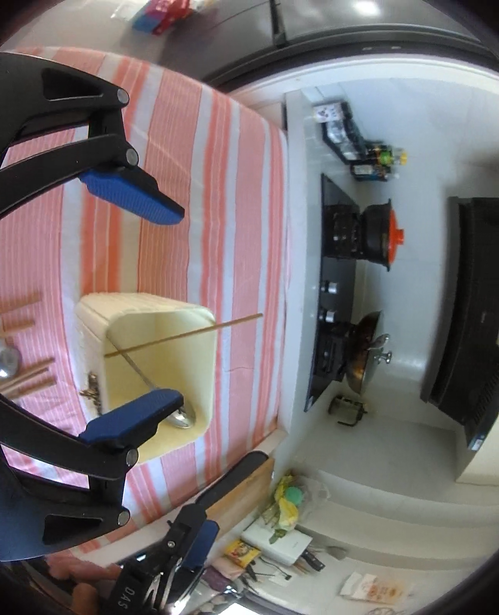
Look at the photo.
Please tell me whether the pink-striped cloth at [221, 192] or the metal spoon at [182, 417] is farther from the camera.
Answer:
The pink-striped cloth
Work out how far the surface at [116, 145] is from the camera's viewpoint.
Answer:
6.1 cm
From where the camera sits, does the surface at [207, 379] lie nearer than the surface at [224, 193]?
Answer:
Yes
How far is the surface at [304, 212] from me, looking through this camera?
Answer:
52.3 cm
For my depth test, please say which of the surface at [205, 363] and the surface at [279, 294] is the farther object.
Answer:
The surface at [279, 294]
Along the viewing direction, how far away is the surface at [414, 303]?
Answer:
85.4 cm
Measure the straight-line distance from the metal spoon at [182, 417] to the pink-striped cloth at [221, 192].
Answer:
35.4 cm
